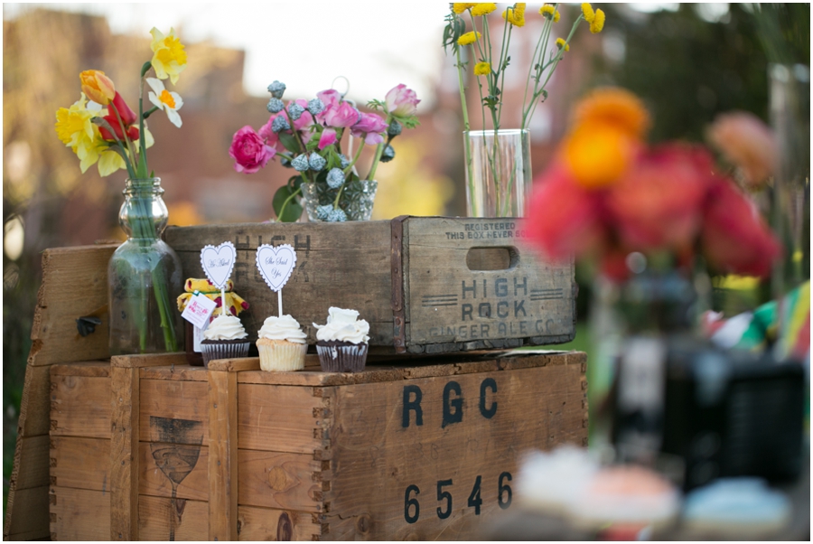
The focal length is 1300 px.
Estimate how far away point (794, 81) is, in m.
1.147
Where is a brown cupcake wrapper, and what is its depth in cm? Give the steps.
Position in the image: (341, 356)
Edges: (316, 351), (366, 358)
Span in pixels = √((366 - 316)² + (358 - 351)²) = 50 px
Physical span ≈ 6.4 cm
Distance = focal length · physical span / span in pixels = 1300 · 6.4 / 50 = 166.4 cm
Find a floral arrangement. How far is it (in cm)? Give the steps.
Position in the image: (126, 150)
Edges: (144, 351), (150, 31)
Span in pixels = √((150 - 144)² + (351 - 31)²) = 320 px
Physical span ≈ 46.5 cm
Distance = focal length · physical span / span in pixels = 1300 · 46.5 / 320 = 188.9 cm
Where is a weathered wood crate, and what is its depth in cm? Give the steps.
Position in the image: (303, 446)
Edges: (53, 461), (584, 428)
Span in pixels = √((584 - 53)² + (461 - 428)²) = 532 px
Physical span ≈ 71.5 cm
Distance = focal length · physical span / span in pixels = 1300 · 71.5 / 532 = 174.7 cm
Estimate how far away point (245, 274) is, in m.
1.861
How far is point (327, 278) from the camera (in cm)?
177.3
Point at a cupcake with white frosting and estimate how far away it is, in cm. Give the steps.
Position in the image: (342, 342)
Edges: (341, 371), (343, 309)
Span in pixels = √((343 - 341)² + (371 - 309)²) = 62 px
Physical span ≈ 7.9 cm
Distance = focal length · physical span / span in pixels = 1300 · 7.9 / 62 = 165.6 cm
